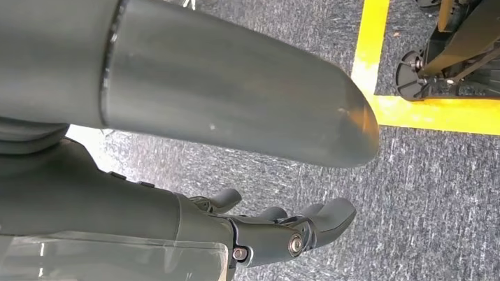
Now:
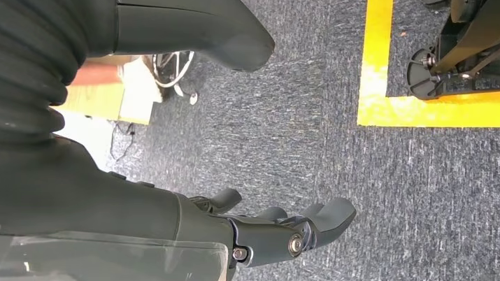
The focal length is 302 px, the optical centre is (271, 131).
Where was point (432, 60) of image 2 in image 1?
[420, 63]
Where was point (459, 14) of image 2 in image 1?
[445, 24]
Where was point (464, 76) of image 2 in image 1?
[449, 82]
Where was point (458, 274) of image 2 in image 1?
[425, 268]
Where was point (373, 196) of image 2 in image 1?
[354, 189]
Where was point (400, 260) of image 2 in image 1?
[373, 252]
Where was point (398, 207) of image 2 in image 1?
[376, 202]
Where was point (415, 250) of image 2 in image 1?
[387, 243]
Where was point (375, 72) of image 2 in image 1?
[366, 69]
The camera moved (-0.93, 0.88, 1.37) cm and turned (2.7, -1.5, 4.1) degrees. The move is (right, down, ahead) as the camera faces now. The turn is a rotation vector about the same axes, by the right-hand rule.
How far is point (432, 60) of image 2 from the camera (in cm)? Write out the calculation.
Match in image 1: (420, 63)
Lens distortion: small
Without the rotation = (420, 63) rotated by (-2.7, 1.5, -4.1) degrees = (424, 66)
Shift in x = 424 - 432 = -8 px, too small to triangulate
Depth: about 55.1 cm
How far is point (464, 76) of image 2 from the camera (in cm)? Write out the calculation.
Match in image 1: (449, 82)
Lens distortion: small
Without the rotation = (449, 82) rotated by (-2.7, 1.5, -4.1) degrees = (455, 83)
Shift in x = 455 - 464 = -9 px, too small to triangulate
Depth: about 53.1 cm
